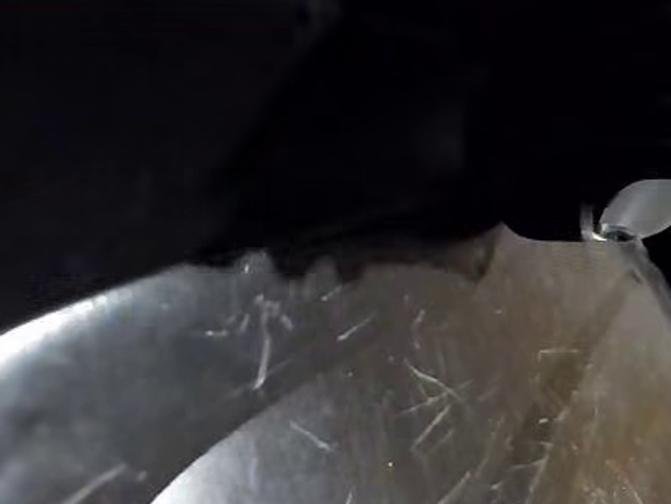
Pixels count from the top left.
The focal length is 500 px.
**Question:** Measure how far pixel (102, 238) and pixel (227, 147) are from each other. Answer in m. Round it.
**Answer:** About 0.02m.

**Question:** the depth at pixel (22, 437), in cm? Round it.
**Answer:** About 7cm.

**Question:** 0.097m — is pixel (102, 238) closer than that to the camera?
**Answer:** Yep.

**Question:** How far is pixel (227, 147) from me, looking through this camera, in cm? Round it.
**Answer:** About 8cm.

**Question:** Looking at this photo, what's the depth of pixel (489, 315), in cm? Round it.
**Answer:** About 11cm.

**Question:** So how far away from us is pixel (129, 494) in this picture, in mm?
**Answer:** About 69mm.

